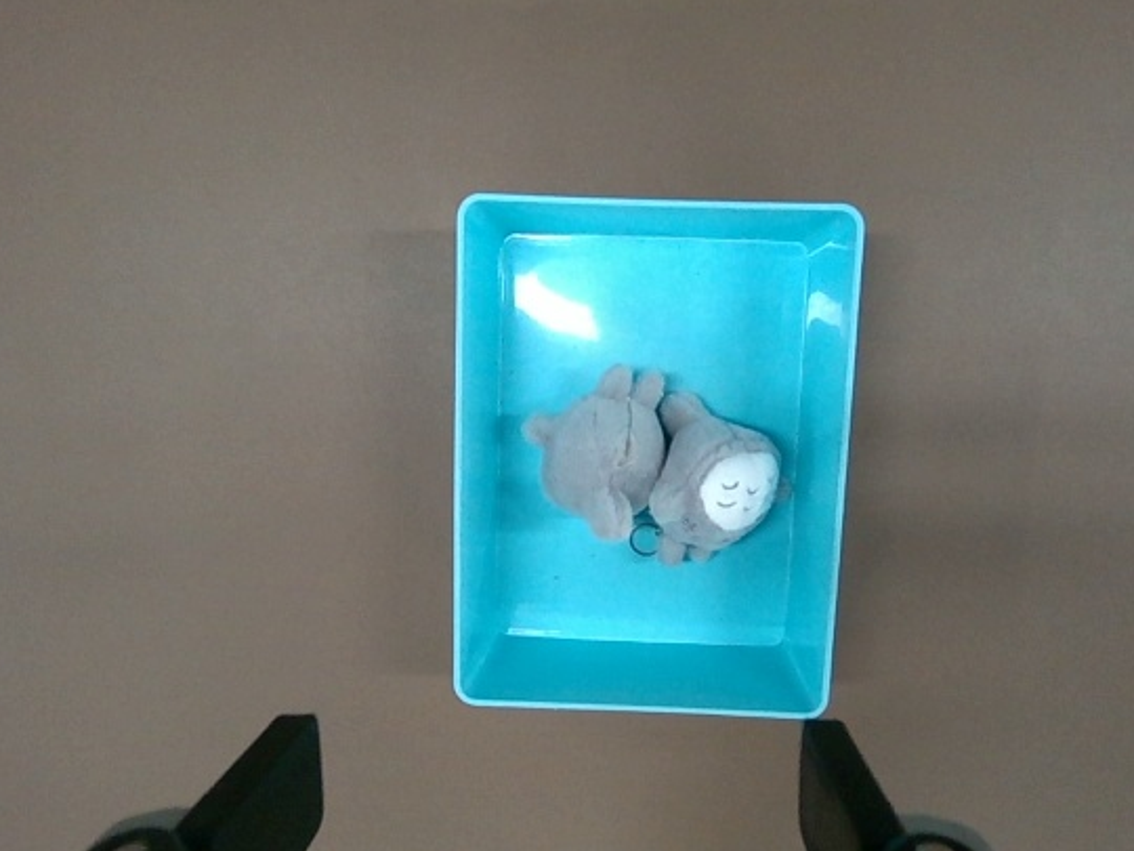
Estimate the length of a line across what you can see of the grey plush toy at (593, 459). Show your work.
True span ≈ 9.4 cm
Opposite edges: (592, 394), (596, 535)
Span in pixels = √((596 − 592)² + (535 − 394)²) = 141 px
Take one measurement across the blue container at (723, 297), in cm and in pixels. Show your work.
True span ≈ 24.5 cm
Opposite edges: (456, 451), (845, 462)
Span in pixels = √((845 − 456)² + (462 − 451)²) = 389 px
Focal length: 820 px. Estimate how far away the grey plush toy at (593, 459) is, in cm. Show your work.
Distance = focal length × true span ÷ span in pixels = 820 × 9.4 ÷ 141 = 54.7 cm
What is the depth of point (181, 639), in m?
0.630
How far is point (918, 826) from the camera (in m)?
0.638
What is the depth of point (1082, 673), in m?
0.617
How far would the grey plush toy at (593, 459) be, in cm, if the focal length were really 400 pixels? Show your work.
Distance = focal length × true span ÷ span in pixels = 400 × 9.4 ÷ 141 = 26.7 cm
